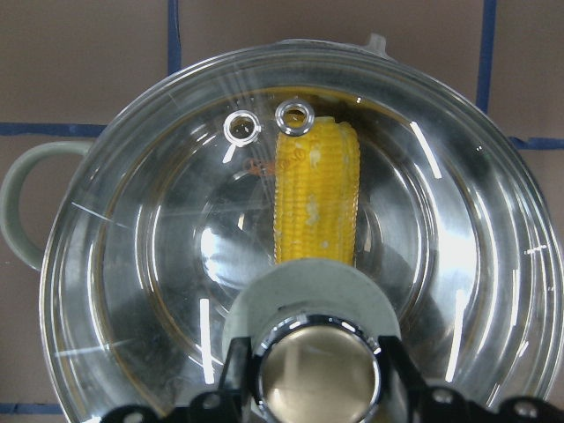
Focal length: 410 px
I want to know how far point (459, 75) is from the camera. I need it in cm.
32 cm.
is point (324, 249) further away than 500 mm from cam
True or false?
False.
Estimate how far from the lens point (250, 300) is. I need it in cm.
16 cm.
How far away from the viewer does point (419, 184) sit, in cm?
26 cm.
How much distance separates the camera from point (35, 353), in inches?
14 in.
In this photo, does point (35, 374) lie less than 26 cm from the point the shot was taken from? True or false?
False.
